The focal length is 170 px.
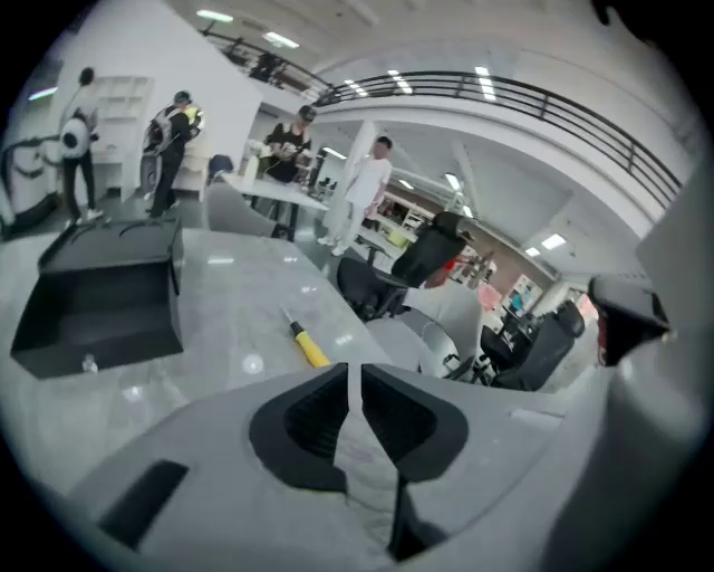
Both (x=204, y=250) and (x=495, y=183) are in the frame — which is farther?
(x=495, y=183)

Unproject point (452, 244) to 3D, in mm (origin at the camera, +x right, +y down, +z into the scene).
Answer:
(593, -235, 957)

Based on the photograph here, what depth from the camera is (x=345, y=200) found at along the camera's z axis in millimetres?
2158

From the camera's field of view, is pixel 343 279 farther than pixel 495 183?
No

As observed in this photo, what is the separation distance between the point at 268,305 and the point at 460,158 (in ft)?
12.535

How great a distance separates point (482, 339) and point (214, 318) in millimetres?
1751

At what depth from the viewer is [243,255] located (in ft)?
1.155

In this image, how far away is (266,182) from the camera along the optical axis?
3.860 ft

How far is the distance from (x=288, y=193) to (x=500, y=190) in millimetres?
4299

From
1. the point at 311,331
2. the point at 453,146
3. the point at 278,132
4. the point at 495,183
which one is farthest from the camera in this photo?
the point at 495,183

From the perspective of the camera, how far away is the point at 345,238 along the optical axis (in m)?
2.382

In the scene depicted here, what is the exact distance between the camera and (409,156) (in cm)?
399.4

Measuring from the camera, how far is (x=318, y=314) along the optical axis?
12.37 inches

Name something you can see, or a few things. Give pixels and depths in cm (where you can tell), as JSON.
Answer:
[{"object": "container", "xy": [107, 296]}, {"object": "screwdriver", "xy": [305, 341], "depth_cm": 23.6}]

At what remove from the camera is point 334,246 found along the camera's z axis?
2.684 metres

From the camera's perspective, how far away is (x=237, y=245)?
36.9 centimetres

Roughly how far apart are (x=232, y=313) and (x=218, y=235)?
10.90 inches

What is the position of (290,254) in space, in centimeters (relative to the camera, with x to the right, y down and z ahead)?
(-18.7, -7.8, 45.1)
